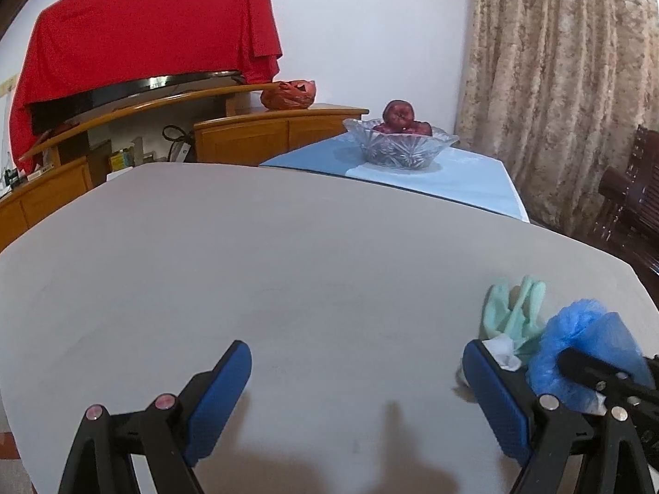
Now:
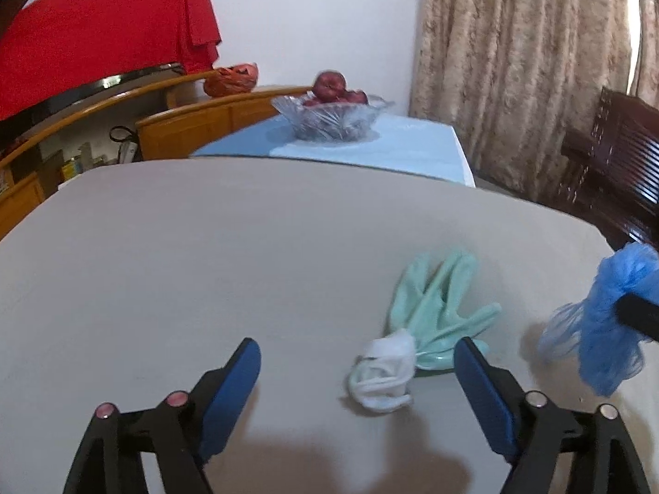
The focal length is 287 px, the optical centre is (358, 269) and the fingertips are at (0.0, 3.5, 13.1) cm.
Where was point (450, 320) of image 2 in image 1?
[532, 330]
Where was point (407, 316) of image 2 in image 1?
[497, 327]
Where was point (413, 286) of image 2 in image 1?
[501, 304]
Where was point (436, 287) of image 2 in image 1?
[520, 304]
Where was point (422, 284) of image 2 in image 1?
[507, 302]
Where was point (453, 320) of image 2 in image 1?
[534, 330]
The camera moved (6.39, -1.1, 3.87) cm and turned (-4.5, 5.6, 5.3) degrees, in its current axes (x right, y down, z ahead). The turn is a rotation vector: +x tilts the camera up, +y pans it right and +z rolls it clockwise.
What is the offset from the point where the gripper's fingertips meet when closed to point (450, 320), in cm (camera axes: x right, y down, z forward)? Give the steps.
In image 1: (532, 330)
Lens distortion: too large to triangulate
Depth by eye ≈ 17.7 cm
Right of the camera ≈ 6.0 cm
Down from the camera ≈ 3.3 cm
Offset = (right, down, depth) − fingertips = (6.0, 3.3, 17.7) − (0.0, 3.5, 13.1) = (6.0, -0.2, 4.6) cm
Between the fingers? no
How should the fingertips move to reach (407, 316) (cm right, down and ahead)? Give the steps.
In image 1: (497, 327)
Lens distortion: too large to triangulate
Depth by eye ≈ 19.2 cm
Right of the camera = (x − centre x) × depth ÷ focal length = (407 − 358) × 19.2 ÷ 287 = 3.3 cm
Down from the camera = (y − centre y) × depth ÷ focal length = (316 − 269) × 19.2 ÷ 287 = 3.1 cm
Offset = (right, down, depth) − fingertips = (3.3, 3.1, 19.2) − (0.0, 3.5, 13.1) = (3.3, -0.4, 6.1) cm
Between the fingers? no
